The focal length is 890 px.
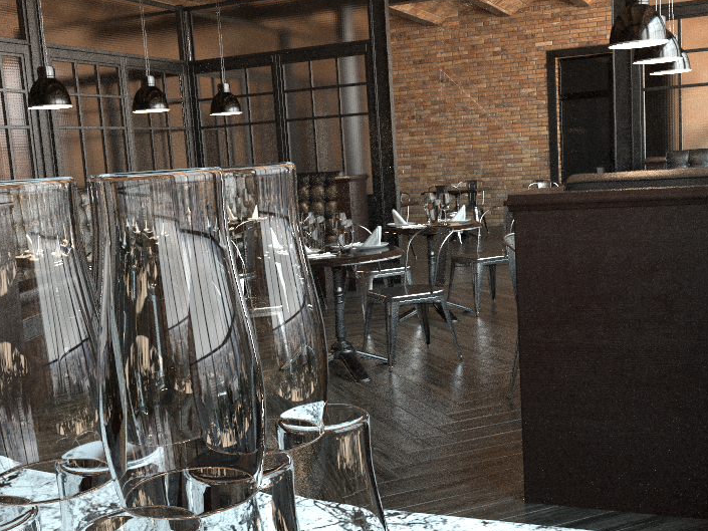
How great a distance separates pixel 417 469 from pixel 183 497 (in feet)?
10.9

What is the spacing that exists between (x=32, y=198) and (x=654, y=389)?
2838 mm

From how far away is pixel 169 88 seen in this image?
9619mm

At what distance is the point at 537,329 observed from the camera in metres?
3.20

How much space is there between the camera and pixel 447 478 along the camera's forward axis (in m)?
3.62

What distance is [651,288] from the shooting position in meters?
3.03

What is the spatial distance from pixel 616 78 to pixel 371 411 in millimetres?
4937

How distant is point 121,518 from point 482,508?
2.91 metres

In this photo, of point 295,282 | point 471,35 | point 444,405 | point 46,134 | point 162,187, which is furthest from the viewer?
point 471,35

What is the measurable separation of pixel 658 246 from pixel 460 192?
33.3ft

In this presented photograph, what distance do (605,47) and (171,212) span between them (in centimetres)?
1489

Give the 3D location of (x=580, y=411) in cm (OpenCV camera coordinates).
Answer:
(82, 52, 318)

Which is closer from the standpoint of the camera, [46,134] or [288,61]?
[46,134]

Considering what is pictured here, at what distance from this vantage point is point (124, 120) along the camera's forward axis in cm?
888

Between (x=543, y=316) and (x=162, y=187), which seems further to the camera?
(x=543, y=316)

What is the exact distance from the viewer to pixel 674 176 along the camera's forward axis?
10.2 feet

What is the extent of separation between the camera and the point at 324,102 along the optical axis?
369 inches

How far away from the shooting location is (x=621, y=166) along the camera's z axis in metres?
8.32

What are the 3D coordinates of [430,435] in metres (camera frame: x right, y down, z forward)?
(0.36, 0.80, 4.19)

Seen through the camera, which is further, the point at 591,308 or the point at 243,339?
the point at 591,308

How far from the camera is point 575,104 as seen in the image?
15.1 metres

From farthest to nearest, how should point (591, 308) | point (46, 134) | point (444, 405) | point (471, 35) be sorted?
point (471, 35) → point (46, 134) → point (444, 405) → point (591, 308)

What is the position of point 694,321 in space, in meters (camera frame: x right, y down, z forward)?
(1.15, 0.19, 2.99)
